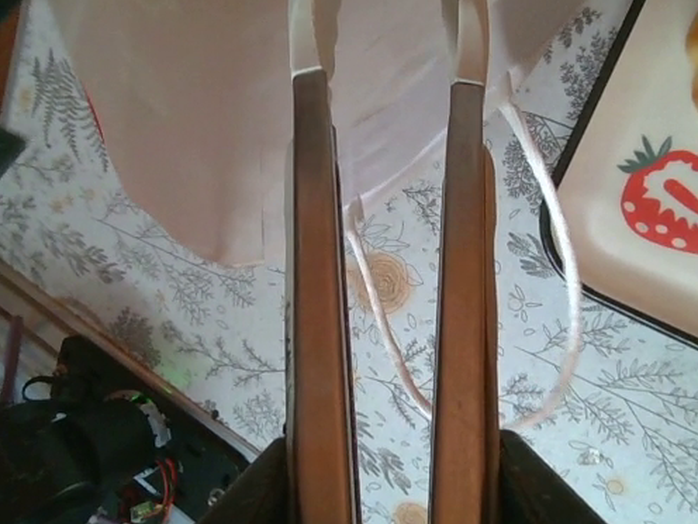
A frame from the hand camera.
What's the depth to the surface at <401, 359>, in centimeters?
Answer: 34.0 cm
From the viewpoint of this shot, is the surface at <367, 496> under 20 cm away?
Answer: No
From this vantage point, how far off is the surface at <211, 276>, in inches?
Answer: 16.2 in
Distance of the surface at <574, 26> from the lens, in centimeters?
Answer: 28.1 cm
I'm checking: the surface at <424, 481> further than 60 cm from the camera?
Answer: No
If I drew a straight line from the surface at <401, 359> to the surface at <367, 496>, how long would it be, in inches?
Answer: 4.1 in
